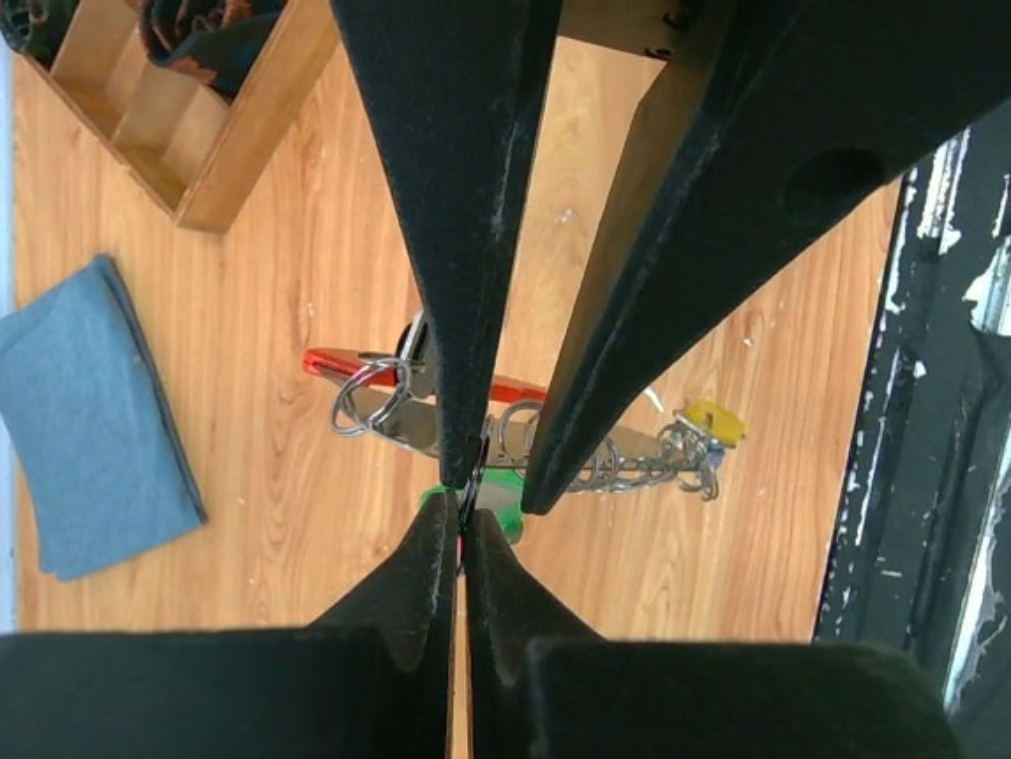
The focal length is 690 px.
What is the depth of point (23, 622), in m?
0.70
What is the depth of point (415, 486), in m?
0.47
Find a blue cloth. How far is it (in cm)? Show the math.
Pixel: (71, 369)
Endpoints: (39, 299), (129, 556)
Span in pixels = √((129 − 39)² + (556 − 299)²) = 272 px
Actual span ≈ 23.4 cm
Depth = focal length × actual span ÷ span in pixels = 690 × 23.4 ÷ 272 = 59.4 cm
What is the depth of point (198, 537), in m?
0.57
